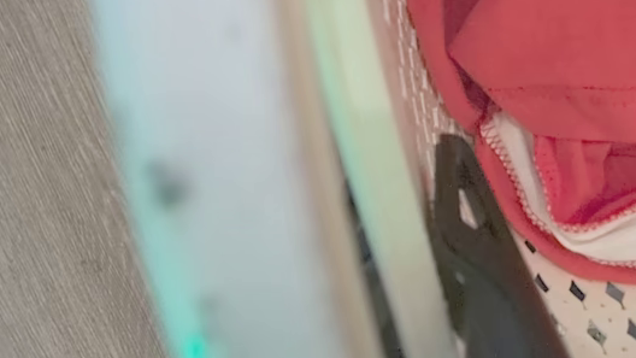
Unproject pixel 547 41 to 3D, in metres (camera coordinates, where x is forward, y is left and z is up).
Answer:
(0.130, -0.054, 0.032)

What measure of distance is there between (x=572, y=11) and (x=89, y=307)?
0.449 meters

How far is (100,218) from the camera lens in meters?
0.454

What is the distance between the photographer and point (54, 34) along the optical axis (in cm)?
39.3

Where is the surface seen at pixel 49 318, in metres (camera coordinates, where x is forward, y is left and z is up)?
(0.497, 0.194, -0.100)

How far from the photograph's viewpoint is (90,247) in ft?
1.529

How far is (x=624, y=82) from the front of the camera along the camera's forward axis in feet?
0.436

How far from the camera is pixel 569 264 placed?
16.7 cm

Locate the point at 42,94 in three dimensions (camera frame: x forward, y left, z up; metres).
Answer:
(0.412, 0.175, 0.056)

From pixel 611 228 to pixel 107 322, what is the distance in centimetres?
42.4

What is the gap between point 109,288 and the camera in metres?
0.483

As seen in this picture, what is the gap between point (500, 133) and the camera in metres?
0.155

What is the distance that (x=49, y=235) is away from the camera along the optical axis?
463 millimetres

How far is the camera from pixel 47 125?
1.386 ft
